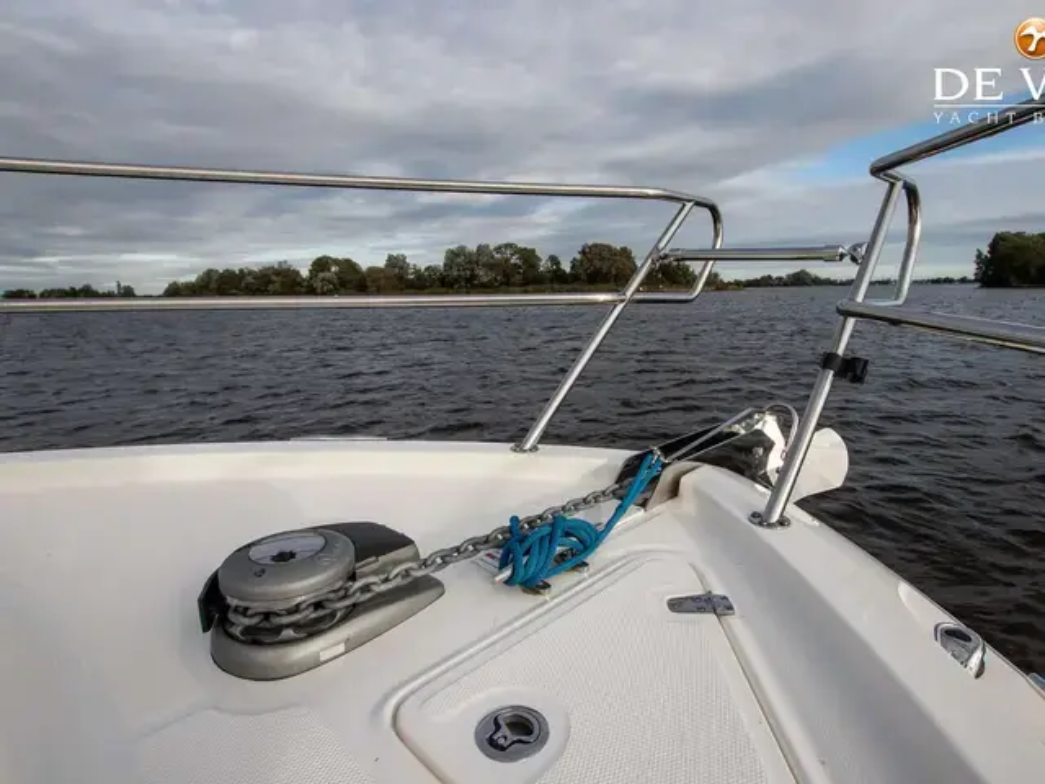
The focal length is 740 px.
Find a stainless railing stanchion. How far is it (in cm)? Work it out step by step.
Pixel: (828, 374)
Edge pixels: (769, 525), (897, 178)
Size in pixels = √((897 - 769)² + (525 - 178)²) = 370 px
True size ≈ 55.1 cm
Distance = focal length × true size / size in pixels = 740 × 55.1 / 370 = 110.2 cm
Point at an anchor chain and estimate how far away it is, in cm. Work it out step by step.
Pixel: (395, 575)
Edge pixels: (232, 634), (627, 484)
Size in pixels = √((627 - 232)² + (634 - 484)²) = 423 px
True size ≈ 54.5 cm
Distance = focal length × true size / size in pixels = 740 × 54.5 / 423 = 95.3 cm
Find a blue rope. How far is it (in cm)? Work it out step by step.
Pixel: (565, 536)
Edge pixels: (505, 582), (660, 467)
Size in pixels = √((660 - 505)² + (582 - 467)²) = 193 px
True size ≈ 29.0 cm
Distance = focal length × true size / size in pixels = 740 × 29.0 / 193 = 111.2 cm
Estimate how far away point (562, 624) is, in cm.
100.7
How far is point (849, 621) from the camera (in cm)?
89.1
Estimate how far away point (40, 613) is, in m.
1.053
